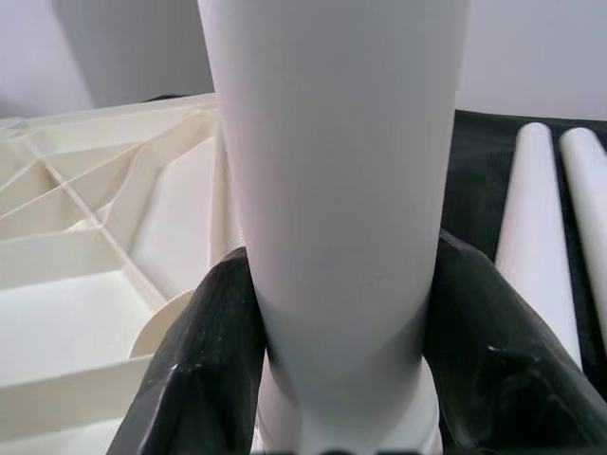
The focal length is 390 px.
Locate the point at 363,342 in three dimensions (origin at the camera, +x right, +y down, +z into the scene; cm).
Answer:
(1.1, 2.1, 6.9)

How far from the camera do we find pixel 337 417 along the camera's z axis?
7.8 centimetres

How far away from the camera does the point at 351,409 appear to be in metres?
0.077

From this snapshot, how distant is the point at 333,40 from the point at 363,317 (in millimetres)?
44

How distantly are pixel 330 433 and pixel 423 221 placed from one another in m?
0.050

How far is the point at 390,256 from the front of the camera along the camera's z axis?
6.2cm

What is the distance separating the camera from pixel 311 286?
6.4 cm

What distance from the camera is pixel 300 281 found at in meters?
0.064

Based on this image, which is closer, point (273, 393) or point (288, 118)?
point (288, 118)

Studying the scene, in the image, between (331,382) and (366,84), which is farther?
(331,382)

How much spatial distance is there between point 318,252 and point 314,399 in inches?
1.37

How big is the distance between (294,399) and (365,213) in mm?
45

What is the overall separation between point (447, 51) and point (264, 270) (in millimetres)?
45

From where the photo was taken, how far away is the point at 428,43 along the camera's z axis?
0.053m

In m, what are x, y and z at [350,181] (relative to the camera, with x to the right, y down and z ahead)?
(0.007, -0.006, 0.056)

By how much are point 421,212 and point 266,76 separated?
32 mm

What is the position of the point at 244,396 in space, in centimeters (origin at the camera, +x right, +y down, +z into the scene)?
(-1.0, 3.0, 6.6)

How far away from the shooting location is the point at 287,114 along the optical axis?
0.055 metres

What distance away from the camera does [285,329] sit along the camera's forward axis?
7.1cm

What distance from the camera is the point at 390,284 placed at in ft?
0.211

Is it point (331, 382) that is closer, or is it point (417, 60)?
point (417, 60)
